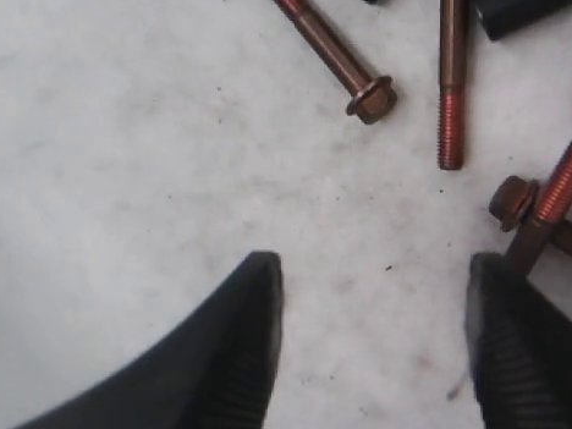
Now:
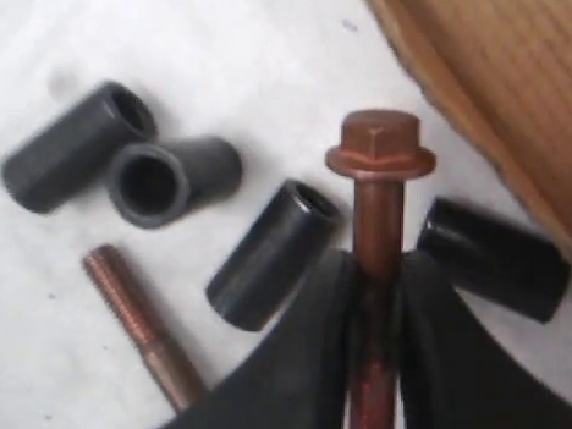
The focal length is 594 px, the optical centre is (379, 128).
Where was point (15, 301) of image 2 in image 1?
[199, 4]
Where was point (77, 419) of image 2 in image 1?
[240, 90]
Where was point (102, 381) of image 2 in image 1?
[257, 61]
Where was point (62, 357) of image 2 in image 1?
[231, 44]
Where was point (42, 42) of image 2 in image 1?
out of view
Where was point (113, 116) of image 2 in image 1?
out of view
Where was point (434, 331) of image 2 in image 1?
on the gripper
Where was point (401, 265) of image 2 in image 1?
on the gripper
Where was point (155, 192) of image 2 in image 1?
out of view
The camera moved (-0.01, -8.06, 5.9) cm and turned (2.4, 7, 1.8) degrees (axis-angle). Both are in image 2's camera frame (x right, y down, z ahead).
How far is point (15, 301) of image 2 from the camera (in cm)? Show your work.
Same point in image 1: (199, 4)
Lens distortion: small
Without the rotation = (199, 4) rotated by (-2.4, -7, -1.8) degrees = (114, 32)
Disparity in y = 32 - 301 = -269 px
Pixels from centre = 32 - 128 = -96 px
Depth = (focal length · move down - pixels from centre · move ahead) / disparity = (594 · (-8.06) - (-96) · 5.9) / (-269) = (-4787.64 - (-566.4)) / (-269) = -4221.24 / (-269) = 15.7 cm
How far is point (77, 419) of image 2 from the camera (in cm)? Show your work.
Same point in image 1: (240, 90)
Lens distortion: small
Without the rotation = (240, 90) rotated by (-2.4, -7, -1.8) degrees = (160, 120)
Disparity in y = 120 - 419 = -299 px
Pixels from centre = 120 - 128 = -8 px
Depth = (focal length · move down - pixels from centre · move ahead) / disparity = (594 · (-8.06) - (-8) · 5.9) / (-299) = (-4787.64 - (-47.2)) / (-299) = -4740.44 / (-299) = 15.9 cm
